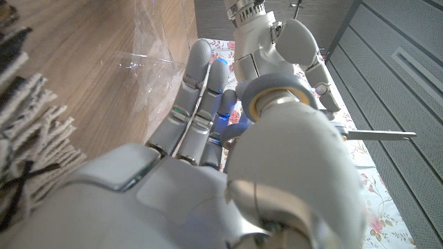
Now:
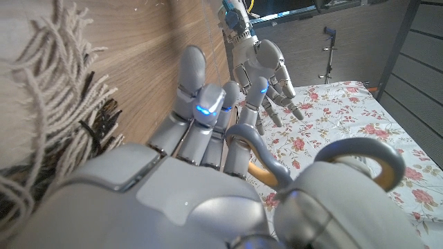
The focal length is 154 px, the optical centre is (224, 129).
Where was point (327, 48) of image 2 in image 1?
[294, 5]
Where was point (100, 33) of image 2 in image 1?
out of view
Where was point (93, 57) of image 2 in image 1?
out of view
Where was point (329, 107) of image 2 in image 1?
hidden
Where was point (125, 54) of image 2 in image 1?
out of view
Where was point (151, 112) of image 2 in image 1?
[92, 43]
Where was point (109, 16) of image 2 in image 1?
out of view
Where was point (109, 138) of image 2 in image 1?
[13, 79]
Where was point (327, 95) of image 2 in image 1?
hidden
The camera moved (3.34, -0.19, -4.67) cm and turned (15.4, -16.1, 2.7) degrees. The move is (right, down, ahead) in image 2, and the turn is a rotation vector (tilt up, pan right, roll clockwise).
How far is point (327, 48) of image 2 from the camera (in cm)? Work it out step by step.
Same point in image 1: (294, 5)
Lens distortion: small, but non-square pixels can throw off triangulation
Depth by eye ~ 167.6 cm
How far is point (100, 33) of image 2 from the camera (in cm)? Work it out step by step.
Same point in image 1: out of view, so can't triangulate
Depth by eye ~ 19.9 cm
